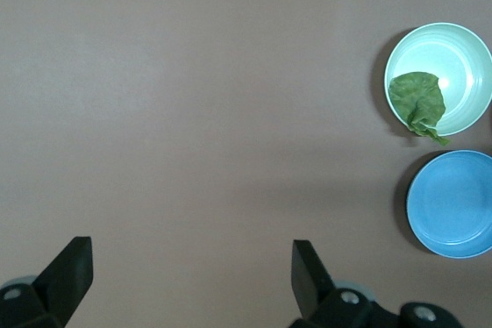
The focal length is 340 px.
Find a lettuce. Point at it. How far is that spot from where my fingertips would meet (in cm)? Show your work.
Where the fingertips would meet: at (192, 256), depth ≈ 16.4 cm
Lettuce: at (419, 99), depth ≈ 60.7 cm
Ahead = object depth - fingertip depth = 60.7 - 16.4 = 44.3 cm
Right of the fingertips ≈ 38.0 cm
Down from the fingertips ≈ -11.3 cm
Total distance = sqrt(ahead^2 + right^2 + down^2) = sqrt(44.3^2 + 38.0^2 + (-11.3)^2) = 59.4 cm
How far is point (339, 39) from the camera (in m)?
0.609
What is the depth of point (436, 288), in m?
0.635
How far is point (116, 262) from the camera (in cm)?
61.7
